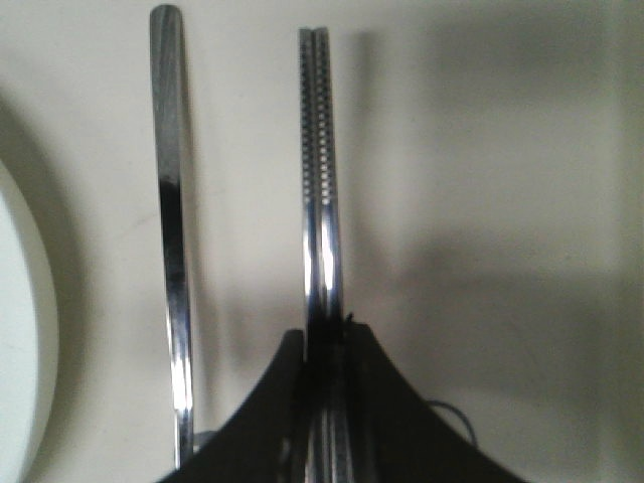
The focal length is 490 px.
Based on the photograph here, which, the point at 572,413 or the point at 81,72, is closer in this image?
the point at 572,413

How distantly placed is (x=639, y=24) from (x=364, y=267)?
95 mm

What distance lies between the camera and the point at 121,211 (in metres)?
0.16

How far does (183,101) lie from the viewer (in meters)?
0.15

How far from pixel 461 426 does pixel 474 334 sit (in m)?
0.03

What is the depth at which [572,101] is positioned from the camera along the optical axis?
0.13 metres

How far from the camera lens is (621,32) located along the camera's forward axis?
5.06 inches

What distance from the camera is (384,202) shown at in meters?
0.14

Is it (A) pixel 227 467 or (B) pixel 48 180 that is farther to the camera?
(B) pixel 48 180

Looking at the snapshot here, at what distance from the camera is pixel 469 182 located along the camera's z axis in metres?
0.14

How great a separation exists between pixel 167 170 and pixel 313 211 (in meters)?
0.06

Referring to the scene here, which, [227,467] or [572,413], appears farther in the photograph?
[572,413]

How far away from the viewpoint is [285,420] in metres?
0.08

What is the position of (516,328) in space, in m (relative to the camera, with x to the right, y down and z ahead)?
(0.054, 0.027, 0.137)

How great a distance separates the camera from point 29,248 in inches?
5.76

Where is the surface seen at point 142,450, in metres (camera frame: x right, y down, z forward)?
(-0.055, 0.069, 0.157)

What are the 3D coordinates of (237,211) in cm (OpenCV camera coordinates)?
(-2.4, -0.5, 15.0)

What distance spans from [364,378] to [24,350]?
0.405 ft

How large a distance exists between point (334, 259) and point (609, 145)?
7.9 centimetres

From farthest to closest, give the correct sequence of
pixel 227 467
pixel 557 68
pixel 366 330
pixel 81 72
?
1. pixel 81 72
2. pixel 557 68
3. pixel 366 330
4. pixel 227 467

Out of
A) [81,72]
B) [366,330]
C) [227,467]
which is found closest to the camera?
[227,467]

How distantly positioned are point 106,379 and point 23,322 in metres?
0.03

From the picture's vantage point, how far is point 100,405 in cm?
15.9
